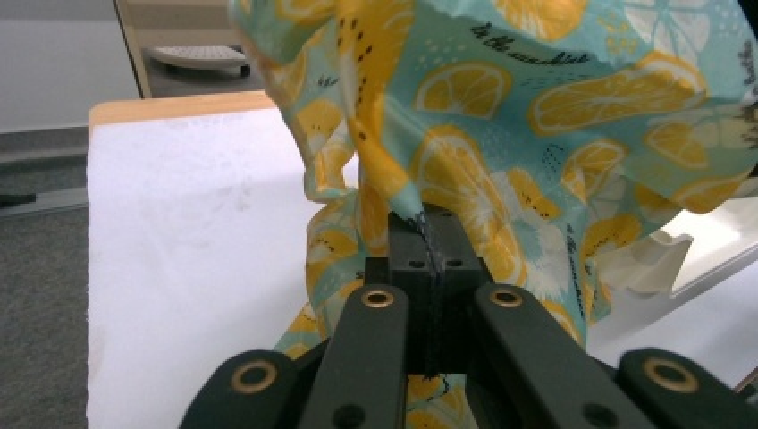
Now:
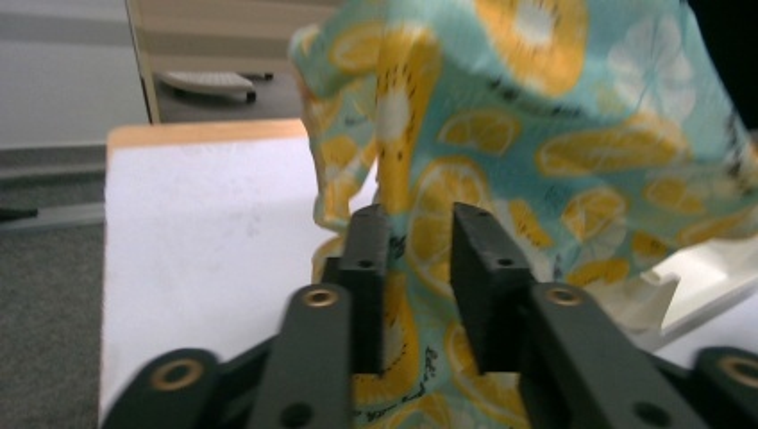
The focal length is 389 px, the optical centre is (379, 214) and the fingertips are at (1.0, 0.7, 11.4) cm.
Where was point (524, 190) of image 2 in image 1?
[521, 155]
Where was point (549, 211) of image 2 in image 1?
[549, 176]
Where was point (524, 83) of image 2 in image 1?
[519, 24]
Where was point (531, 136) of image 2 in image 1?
[525, 90]
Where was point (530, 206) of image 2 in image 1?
[529, 173]
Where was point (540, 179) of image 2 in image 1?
[536, 140]
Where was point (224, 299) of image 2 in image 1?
[214, 277]
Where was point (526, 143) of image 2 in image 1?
[518, 99]
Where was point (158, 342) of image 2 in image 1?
[145, 323]
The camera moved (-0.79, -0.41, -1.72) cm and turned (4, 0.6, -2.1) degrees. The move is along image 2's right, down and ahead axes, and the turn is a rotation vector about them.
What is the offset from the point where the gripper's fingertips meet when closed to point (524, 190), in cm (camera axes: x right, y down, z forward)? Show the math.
Match in image 1: (521, 155)
Lens distortion: small
Corrected for the turn = (521, 155) rotated by (-4, -0.6, 2.1) degrees = (517, 188)
Disparity in x = 517 − 524 = -7 px, too small to triangulate
Depth ≈ 15.1 cm
Right of the camera = (x − centre x) × depth ÷ focal length = (524 − 379) × 15.1 ÷ 389 = 5.6 cm
Down from the camera = (y − centre y) × depth ÷ focal length = (190 − 214) × 15.1 ÷ 389 = -0.9 cm
Offset = (right, down, depth) − fingertips = (5.6, -0.9, 15.1) − (1.0, 0.7, 11.4) = (4.6, -1.6, 3.7) cm
Between the fingers? no
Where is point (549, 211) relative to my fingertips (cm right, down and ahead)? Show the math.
Match in image 1: (549, 176)
Lens distortion: small
Corrected for the turn = (549, 176) rotated by (-4, -0.6, 2.1) degrees = (544, 209)
Disparity in x = 544 − 549 = -5 px, too small to triangulate
Depth ≈ 15.9 cm
Right of the camera = (x − centre x) × depth ÷ focal length = (549 − 379) × 15.9 ÷ 389 = 6.9 cm
Down from the camera = (y − centre y) × depth ÷ focal length = (211 − 214) × 15.9 ÷ 389 = -0.1 cm
Offset = (right, down, depth) − fingertips = (6.9, -0.1, 15.9) − (1.0, 0.7, 11.4) = (5.9, -0.8, 4.5) cm
Between the fingers? no
